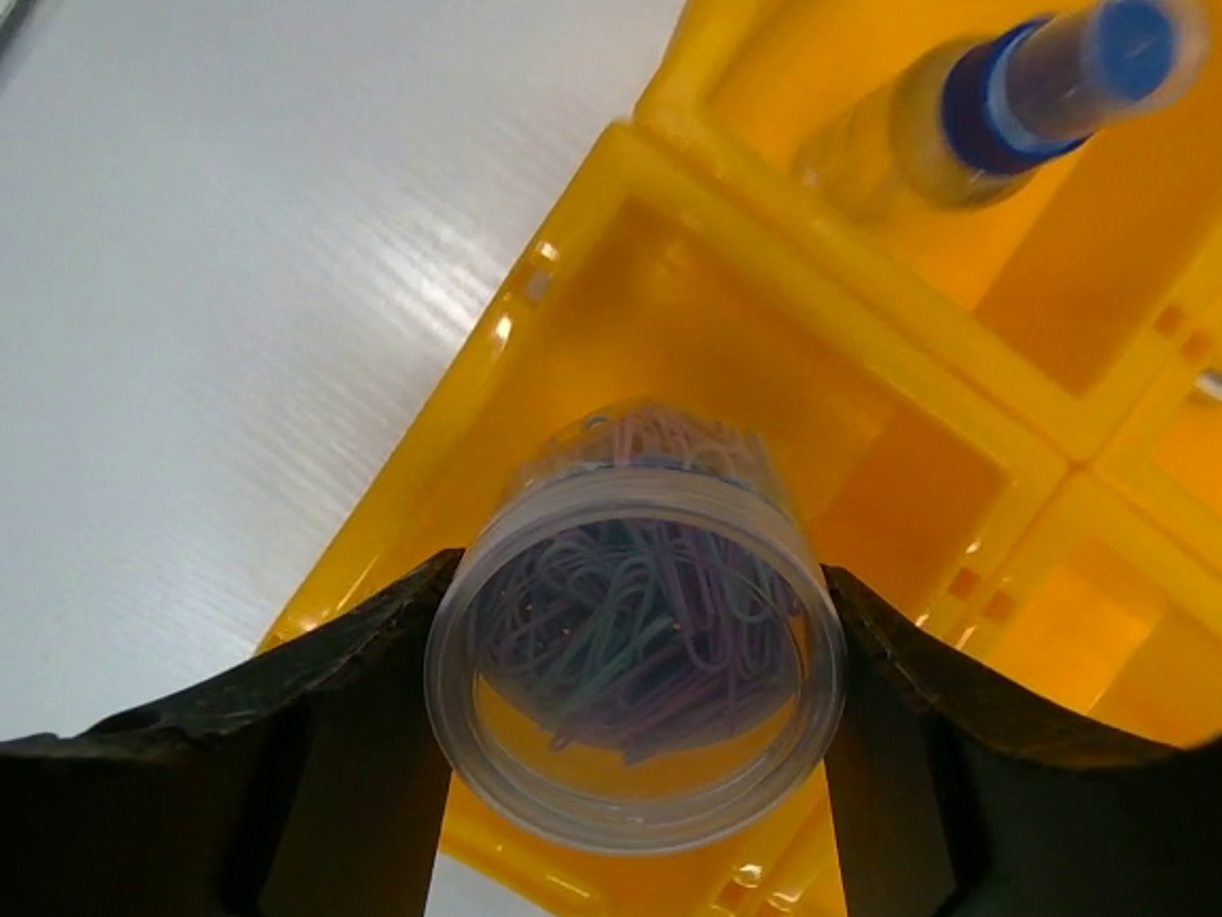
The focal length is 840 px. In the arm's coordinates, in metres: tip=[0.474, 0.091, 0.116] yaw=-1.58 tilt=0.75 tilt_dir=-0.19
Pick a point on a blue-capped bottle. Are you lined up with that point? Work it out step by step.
Blue-capped bottle: pixel (958, 130)
Spot straight below the gripper: (643, 579)
Gap right in the image ≈ 0.053 m
Gap up in the image ≈ 0.078 m
Image right, in the arm's axes = (cos(yaw), sin(yaw)) = (cos(-1.58), sin(-1.58)) = (-0.009, -1.000)
Image up, in the arm's axes = (-sin(yaw), cos(yaw)) = (1.000, -0.009)
Move = gap right × image right + gap up × image up = 0.053 × (-0.009, -1.000) + 0.078 × (1.000, -0.009) = (0.078, -0.054) m
Goal = tip + move = (0.474, 0.091) + (0.078, -0.054) = (0.552, 0.037) m
Length of the move = √(0.078² + (-0.054)²) = 0.095 m
Lined up (within 0.02 m)? 0.095 ≥ 0.02, so no
